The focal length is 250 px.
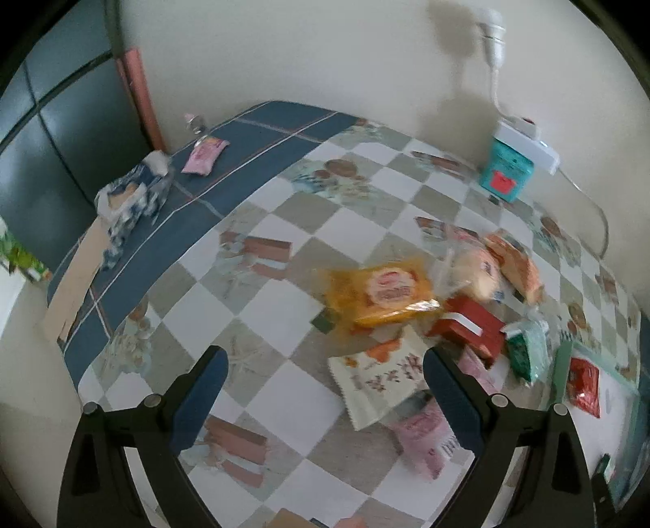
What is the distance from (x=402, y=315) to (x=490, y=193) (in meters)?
0.309

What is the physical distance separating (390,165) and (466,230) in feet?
0.520

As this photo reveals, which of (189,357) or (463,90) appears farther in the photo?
(463,90)

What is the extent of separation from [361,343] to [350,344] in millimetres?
10

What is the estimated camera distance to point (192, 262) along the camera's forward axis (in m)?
0.266

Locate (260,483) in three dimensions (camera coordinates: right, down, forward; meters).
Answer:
(-0.054, 0.173, 0.154)

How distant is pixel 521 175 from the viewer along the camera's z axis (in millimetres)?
269

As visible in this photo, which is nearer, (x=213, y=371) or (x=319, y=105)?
(x=213, y=371)

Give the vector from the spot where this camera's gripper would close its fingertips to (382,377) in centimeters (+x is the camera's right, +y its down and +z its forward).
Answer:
(4.7, 4.3, 5.2)

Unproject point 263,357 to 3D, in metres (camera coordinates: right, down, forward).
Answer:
(-0.055, 0.071, 0.214)

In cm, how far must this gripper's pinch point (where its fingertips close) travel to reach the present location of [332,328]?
9.8

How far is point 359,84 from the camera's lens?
15.40 inches

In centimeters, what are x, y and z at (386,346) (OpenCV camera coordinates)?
(5.2, 5.6, 19.7)

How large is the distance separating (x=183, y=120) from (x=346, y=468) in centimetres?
128.4

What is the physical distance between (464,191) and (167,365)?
0.462 meters

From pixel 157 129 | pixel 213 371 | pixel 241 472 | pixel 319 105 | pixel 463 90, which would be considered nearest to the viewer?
pixel 213 371

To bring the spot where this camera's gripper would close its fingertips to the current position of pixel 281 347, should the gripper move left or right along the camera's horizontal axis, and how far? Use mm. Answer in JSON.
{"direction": "left", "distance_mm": 38}

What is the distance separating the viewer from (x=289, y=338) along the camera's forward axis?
22.3 centimetres

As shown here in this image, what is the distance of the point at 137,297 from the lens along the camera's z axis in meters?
0.242

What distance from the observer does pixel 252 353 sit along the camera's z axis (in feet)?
0.708

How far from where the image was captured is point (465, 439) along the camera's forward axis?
0.062m

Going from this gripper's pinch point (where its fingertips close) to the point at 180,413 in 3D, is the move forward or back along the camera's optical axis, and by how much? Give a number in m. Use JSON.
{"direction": "back", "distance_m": 0.069}

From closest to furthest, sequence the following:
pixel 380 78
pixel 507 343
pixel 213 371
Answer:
pixel 213 371, pixel 507 343, pixel 380 78

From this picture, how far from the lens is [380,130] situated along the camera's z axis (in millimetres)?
413

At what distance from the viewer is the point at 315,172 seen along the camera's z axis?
0.344 metres

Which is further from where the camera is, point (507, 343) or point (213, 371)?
point (507, 343)

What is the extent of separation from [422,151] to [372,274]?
1.042 ft
